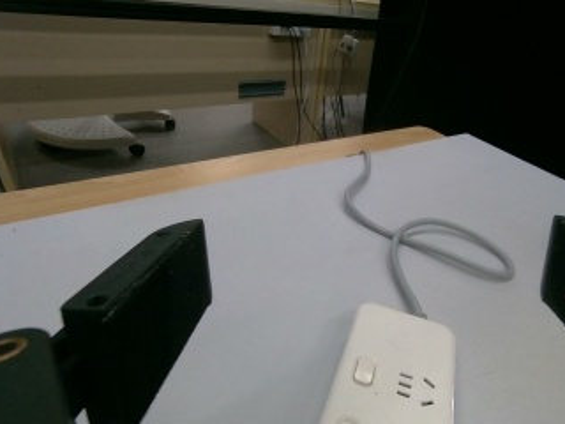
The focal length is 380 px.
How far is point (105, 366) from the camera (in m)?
0.06
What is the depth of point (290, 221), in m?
0.41
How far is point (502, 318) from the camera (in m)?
0.33
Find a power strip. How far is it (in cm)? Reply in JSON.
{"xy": [394, 384], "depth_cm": 22.8}
